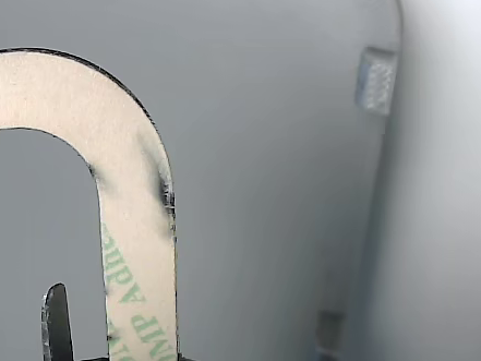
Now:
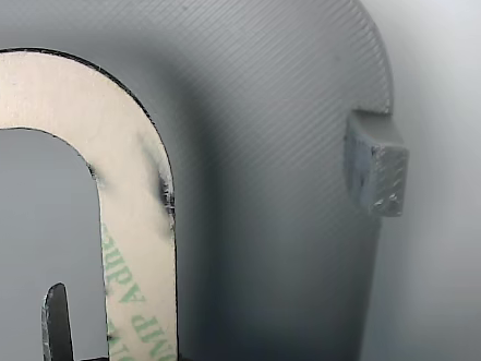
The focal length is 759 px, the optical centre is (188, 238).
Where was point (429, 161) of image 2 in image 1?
[445, 117]
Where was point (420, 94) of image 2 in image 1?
[442, 61]
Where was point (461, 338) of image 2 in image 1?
[462, 275]
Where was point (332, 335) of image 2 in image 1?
[342, 221]
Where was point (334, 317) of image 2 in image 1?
[344, 206]
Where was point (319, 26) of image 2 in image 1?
out of view
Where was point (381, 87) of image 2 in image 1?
[393, 31]
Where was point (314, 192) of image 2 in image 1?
[338, 104]
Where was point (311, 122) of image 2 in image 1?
[340, 51]
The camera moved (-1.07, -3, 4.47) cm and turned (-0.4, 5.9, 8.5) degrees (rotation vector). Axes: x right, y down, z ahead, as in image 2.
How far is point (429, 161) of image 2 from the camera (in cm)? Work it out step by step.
Same point in image 1: (445, 117)
Lens distortion: too large to triangulate
Depth by eye ≈ 18.3 cm
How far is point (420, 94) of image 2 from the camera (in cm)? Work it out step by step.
Same point in image 1: (442, 61)
Lens distortion: too large to triangulate
Depth by eye ≈ 17.6 cm
